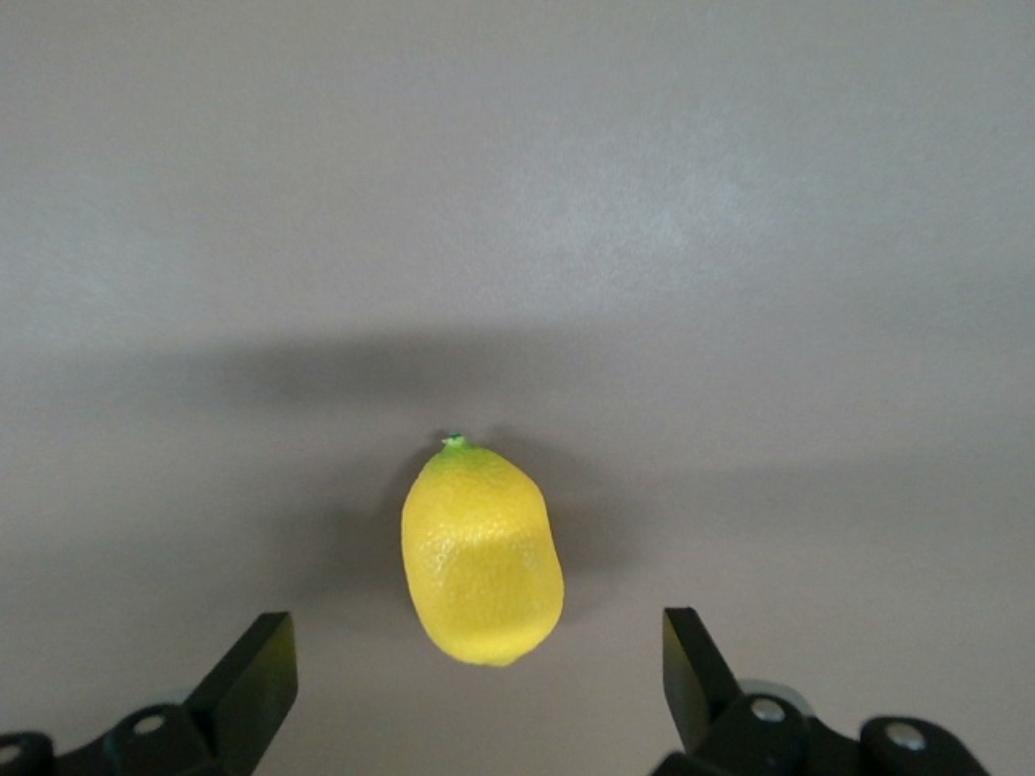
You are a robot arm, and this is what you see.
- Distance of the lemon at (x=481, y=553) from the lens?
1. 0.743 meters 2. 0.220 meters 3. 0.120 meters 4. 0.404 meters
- 2. 0.220 meters
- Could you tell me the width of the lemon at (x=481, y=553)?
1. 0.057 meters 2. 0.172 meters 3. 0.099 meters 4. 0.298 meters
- 1. 0.057 meters
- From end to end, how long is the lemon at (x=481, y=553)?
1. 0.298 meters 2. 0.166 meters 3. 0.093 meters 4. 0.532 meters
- 3. 0.093 meters
